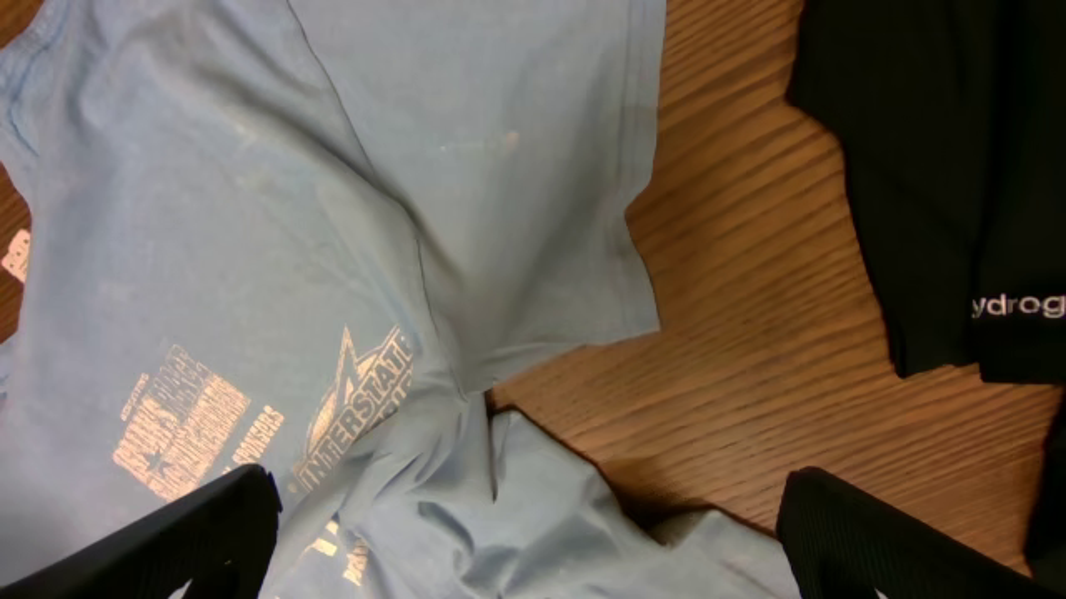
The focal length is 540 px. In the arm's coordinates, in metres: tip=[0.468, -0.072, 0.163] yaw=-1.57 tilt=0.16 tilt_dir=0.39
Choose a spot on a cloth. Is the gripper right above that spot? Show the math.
Cloth: pixel (330, 240)
Spot straight below the gripper: (551, 272)
Error right in the picture ≈ -0.107 m
Error up in the picture ≈ 0.013 m
Picture right, in the arm's axes = (cos(yaw), sin(yaw)) = (cos(-1.57), sin(-1.57)) = (0.001, -1.000)
Picture up, in the arm's axes = (-sin(yaw), cos(yaw)) = (1.000, 0.001)
Move = error right × picture right + error up × picture up = -0.107 × (0.001, -1.000) + 0.013 × (1.000, 0.001) = (0.013, 0.107) m
New position = tip + move = (0.468, -0.072) + (0.013, 0.107) = (0.481, 0.035) m
Length of the move = √(0.013² + 0.107²) = 0.108 m
Lined up (within 0.02 m)? 0.108 ≥ 0.02, so no
